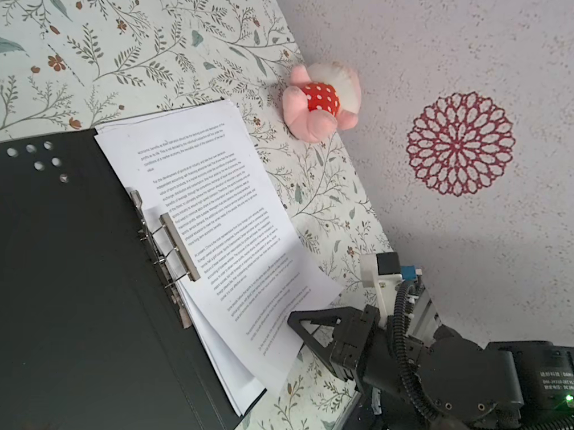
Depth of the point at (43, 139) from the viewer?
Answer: Approximately 31.7 cm
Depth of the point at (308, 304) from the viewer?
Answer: Approximately 50.9 cm
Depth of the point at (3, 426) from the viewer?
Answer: Approximately 23.5 cm
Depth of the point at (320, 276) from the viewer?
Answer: Approximately 55.3 cm
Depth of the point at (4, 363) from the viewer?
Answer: Approximately 24.7 cm
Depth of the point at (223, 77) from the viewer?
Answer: Approximately 54.0 cm
